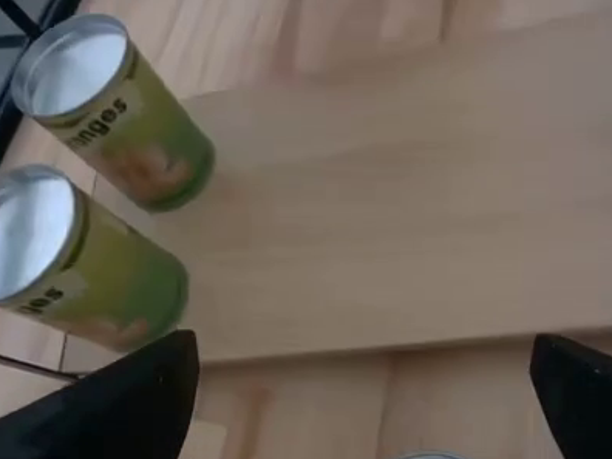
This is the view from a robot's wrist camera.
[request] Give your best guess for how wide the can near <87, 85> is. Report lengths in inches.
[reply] 2.4 in
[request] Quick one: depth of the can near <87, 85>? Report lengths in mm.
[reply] 250 mm
